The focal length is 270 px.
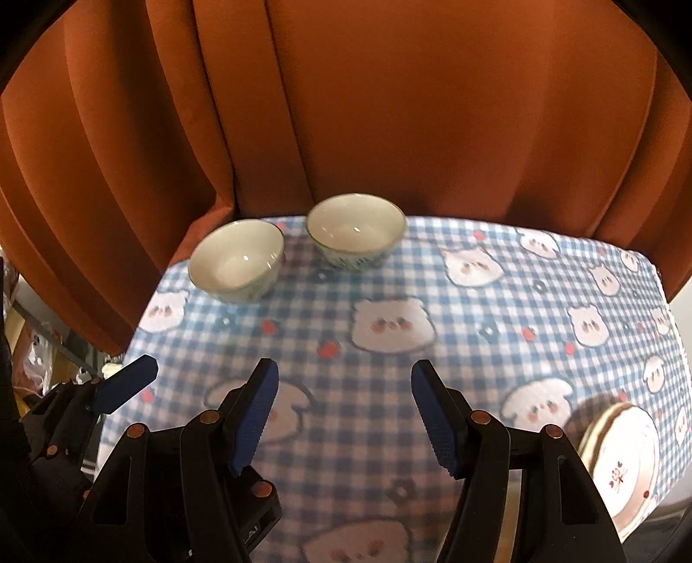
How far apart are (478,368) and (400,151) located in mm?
311

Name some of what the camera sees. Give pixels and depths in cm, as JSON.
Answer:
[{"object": "orange curtain", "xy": [389, 108], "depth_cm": 28.4}, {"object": "blue-and-white checked tablecloth", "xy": [467, 346], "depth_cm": 29.2}]

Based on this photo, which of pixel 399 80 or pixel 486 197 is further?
pixel 486 197

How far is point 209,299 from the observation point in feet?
1.149

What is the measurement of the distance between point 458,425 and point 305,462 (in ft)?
0.686

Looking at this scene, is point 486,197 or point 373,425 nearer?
point 373,425

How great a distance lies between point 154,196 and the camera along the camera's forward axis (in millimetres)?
367

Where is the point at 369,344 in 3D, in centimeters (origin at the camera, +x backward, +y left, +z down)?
(-30.2, -2.9, 5.4)

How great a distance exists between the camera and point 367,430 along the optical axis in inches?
9.54

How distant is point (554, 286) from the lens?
34.0 centimetres

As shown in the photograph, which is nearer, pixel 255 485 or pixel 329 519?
pixel 255 485

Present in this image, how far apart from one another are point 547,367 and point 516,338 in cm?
6.2

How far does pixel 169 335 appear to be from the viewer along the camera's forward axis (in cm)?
31.4

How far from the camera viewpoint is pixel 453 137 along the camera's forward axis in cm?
30.9

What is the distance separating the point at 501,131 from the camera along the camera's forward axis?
28.2 cm

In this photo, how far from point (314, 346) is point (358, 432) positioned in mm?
111

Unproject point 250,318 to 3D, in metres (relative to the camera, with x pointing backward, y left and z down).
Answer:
(-0.328, 0.120, 0.028)

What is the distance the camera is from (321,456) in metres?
0.228
